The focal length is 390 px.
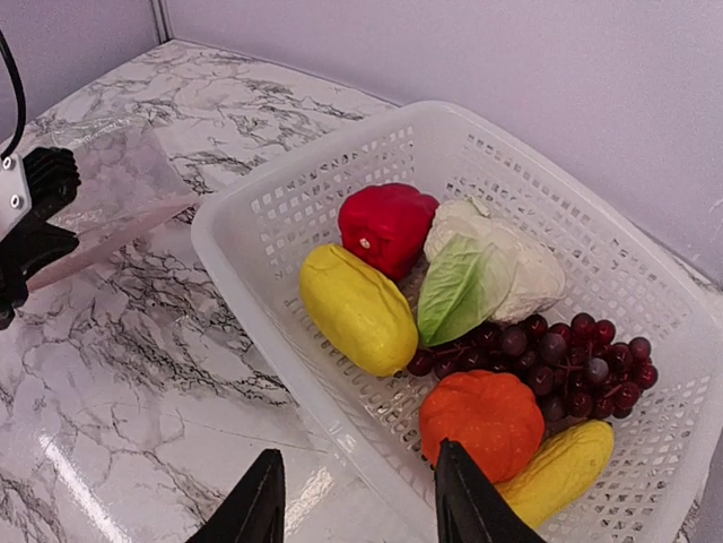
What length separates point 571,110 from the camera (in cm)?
39.2

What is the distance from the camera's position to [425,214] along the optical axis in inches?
11.79

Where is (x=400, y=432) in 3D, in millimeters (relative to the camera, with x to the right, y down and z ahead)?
(34, 117, 260)

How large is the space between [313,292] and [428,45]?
0.38 m

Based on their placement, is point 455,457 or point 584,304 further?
point 584,304

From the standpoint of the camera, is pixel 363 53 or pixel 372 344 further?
pixel 363 53

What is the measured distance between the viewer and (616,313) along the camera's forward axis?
0.899 ft

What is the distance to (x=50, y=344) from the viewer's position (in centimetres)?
28.7

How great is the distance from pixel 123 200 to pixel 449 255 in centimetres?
36.7

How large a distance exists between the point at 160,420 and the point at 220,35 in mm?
720

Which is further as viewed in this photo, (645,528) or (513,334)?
(513,334)

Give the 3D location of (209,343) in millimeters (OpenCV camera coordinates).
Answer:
(-117, 61, 301)

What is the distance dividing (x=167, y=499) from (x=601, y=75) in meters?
0.58

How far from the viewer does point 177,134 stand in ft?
1.55

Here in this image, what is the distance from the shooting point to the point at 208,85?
55.8cm

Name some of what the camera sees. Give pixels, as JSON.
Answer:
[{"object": "white basket", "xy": [260, 282]}]

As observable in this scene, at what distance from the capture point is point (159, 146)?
0.46 meters

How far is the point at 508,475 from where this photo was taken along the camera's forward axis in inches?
7.75
